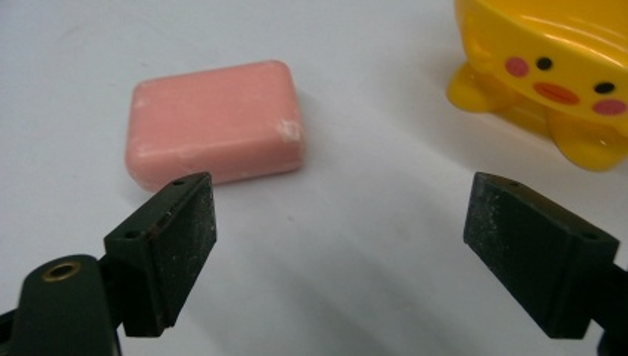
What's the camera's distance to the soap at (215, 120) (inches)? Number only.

5.5

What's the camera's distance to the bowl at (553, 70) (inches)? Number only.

4.7

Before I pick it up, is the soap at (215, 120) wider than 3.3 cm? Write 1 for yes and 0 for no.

1

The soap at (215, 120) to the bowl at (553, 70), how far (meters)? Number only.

0.135

